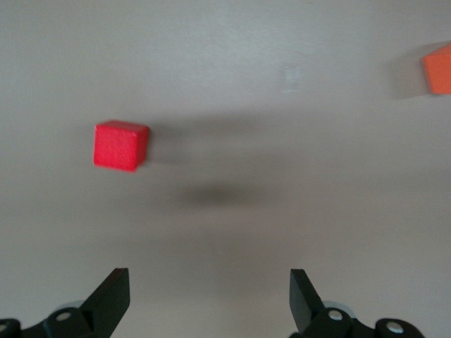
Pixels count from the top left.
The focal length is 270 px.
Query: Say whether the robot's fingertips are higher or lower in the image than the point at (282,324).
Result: higher
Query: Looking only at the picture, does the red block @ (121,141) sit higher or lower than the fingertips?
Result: higher
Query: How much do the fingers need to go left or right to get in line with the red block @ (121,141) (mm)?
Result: left 115
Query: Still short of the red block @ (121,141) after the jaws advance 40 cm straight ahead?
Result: no
